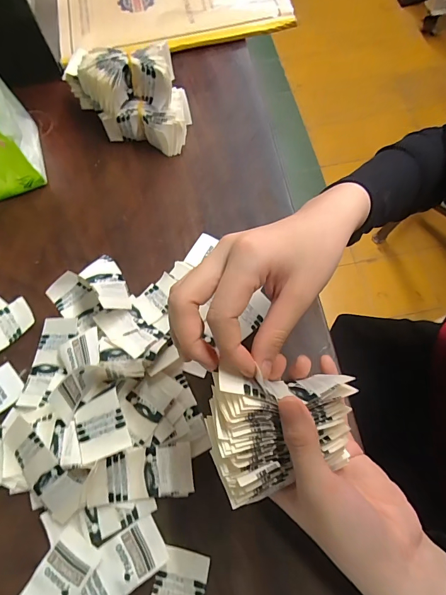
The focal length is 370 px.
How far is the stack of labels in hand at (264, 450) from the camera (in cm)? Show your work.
Edge pixels: (205, 426), (350, 426)
True size ≈ 9.1 cm
Apparent size = 350 - 205 = 145 px
Distance from the camera = focal length · true size / apparent size = 370 · 9.1 / 145 = 23.2 cm
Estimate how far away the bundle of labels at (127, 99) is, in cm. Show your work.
Edge pixels: (71, 91), (185, 91)
True size ≈ 12.0 cm
Apparent size = 185 - 71 = 114 px
Distance from the camera = focal length · true size / apparent size = 370 · 12.0 / 114 = 38.9 cm
